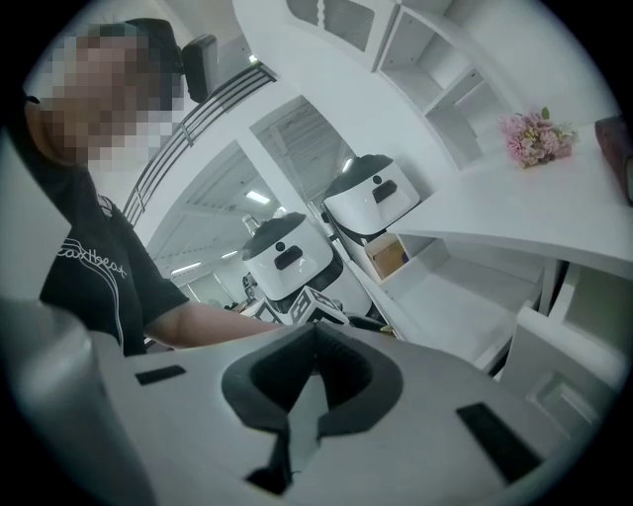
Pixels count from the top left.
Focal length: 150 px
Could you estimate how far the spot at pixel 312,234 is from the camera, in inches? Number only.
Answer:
35.3
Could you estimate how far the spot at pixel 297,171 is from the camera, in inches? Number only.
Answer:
143.8
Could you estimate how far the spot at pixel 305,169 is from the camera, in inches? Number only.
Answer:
149.3
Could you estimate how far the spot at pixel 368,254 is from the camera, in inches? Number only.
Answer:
24.3
